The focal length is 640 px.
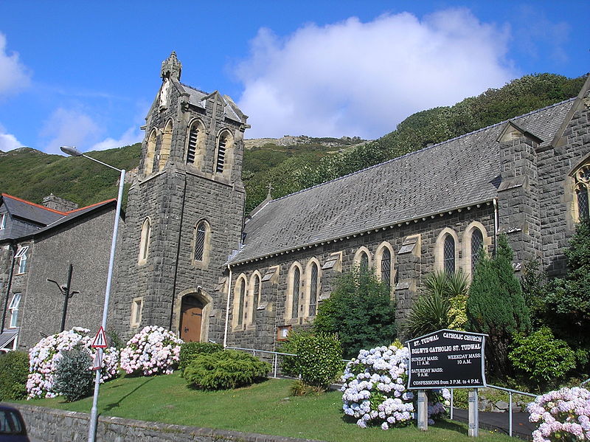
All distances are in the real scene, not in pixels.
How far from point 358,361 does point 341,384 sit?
6.50 metres

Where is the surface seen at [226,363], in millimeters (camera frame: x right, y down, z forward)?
(-2427, 5009, 22516)

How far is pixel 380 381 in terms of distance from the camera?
14703mm

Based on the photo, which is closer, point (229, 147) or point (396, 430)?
point (396, 430)

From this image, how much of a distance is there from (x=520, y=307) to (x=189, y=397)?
11.2 meters

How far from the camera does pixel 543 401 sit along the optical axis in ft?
37.8

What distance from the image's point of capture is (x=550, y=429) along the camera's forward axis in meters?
11.0

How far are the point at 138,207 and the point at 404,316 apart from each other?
1883 centimetres

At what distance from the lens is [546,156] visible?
2247cm

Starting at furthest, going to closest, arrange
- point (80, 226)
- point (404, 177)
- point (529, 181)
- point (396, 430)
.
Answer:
point (80, 226) → point (404, 177) → point (529, 181) → point (396, 430)

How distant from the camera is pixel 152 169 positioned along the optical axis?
1474 inches

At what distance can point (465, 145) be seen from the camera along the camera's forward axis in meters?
28.7

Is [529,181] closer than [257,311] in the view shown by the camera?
Yes

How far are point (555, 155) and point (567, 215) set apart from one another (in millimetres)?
2320

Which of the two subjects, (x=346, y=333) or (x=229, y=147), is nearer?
(x=346, y=333)

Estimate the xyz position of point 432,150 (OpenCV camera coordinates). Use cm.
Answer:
(664, -342, 3089)

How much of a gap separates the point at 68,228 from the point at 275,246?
1175 cm

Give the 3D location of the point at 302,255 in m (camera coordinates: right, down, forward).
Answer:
(0.34, 1.68, 31.03)

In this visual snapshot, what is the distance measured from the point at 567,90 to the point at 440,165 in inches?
1911

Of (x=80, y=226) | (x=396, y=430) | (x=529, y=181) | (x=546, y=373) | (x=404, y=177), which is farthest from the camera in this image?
(x=80, y=226)

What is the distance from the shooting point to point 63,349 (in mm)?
26391

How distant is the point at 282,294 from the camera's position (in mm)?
31719

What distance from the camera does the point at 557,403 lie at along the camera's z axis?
11.2 metres
